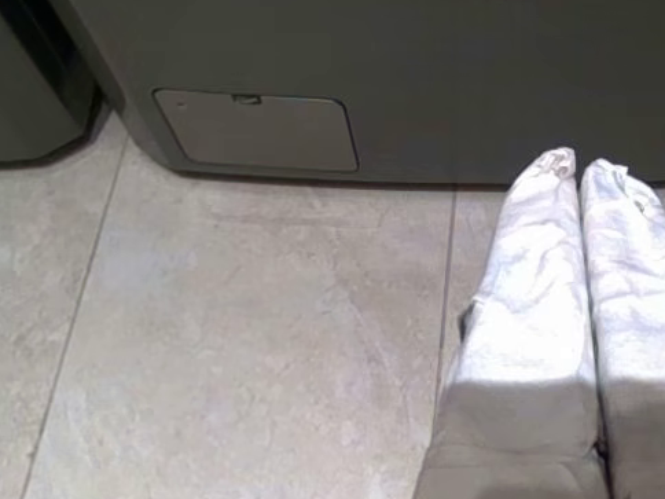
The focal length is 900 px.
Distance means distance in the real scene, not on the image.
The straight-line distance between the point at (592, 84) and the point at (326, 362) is 13 inches.
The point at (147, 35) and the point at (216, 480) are 14 inches apart.
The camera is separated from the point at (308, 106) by 30 inches.
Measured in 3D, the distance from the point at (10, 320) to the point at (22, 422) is 4 inches.
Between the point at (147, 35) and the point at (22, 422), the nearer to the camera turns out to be the point at (147, 35).
